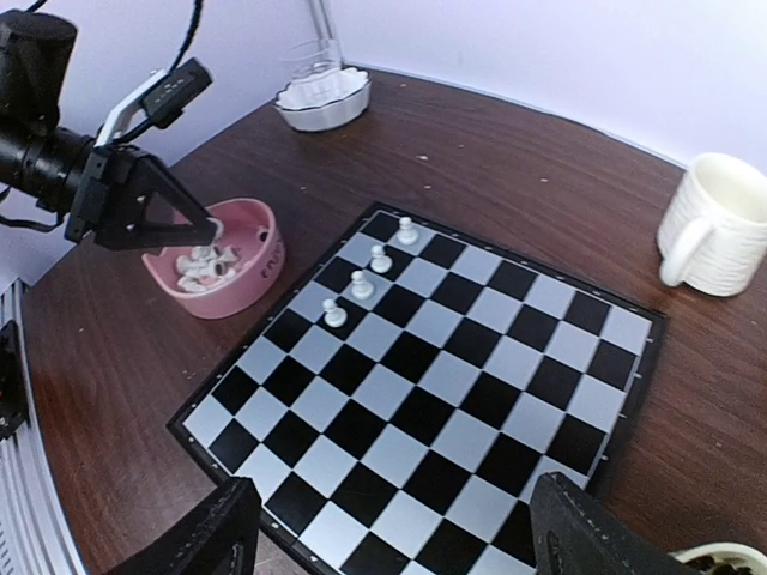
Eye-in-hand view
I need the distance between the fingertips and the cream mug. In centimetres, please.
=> I'd put it at 29.9 centimeters.
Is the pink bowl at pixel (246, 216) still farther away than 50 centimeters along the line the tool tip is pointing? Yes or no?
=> no
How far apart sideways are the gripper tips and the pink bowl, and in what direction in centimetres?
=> Something like 15.3 centimeters left.
